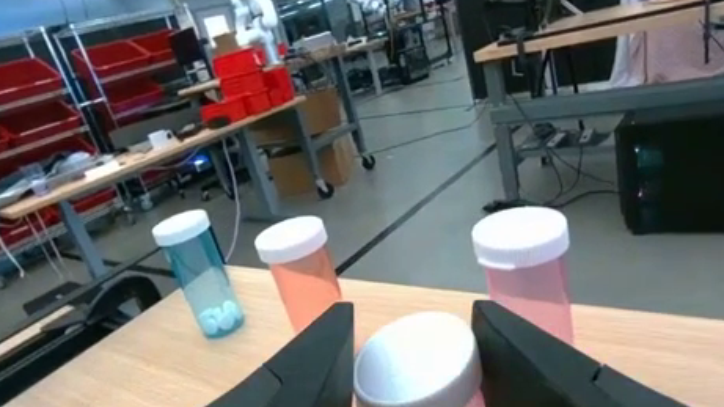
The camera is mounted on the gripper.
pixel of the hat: no hat in this image
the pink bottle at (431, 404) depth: 0.09 m
